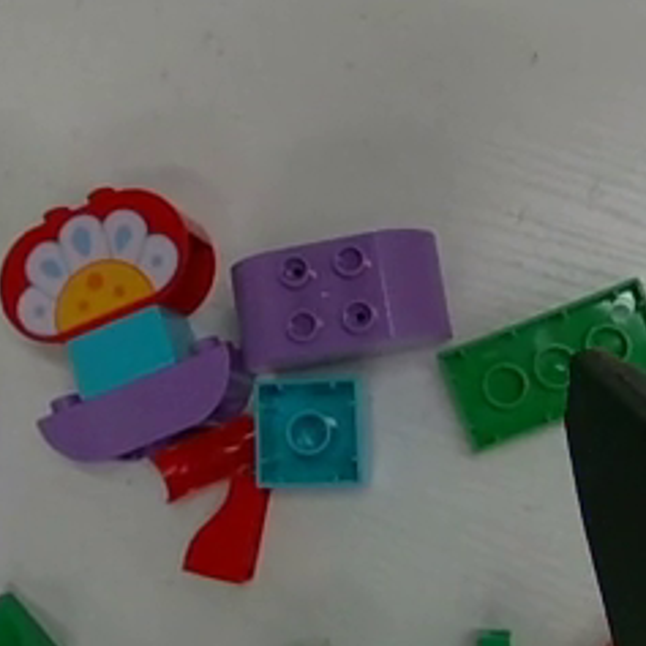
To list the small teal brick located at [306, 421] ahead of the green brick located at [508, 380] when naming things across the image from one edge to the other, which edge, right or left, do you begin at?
Left.
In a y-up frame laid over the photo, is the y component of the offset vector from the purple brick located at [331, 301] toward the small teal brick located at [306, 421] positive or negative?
Negative.
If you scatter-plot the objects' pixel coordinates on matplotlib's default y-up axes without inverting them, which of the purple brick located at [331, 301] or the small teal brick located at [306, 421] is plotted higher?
The small teal brick.
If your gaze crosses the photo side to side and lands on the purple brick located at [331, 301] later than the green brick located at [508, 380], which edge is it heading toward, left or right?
Left.
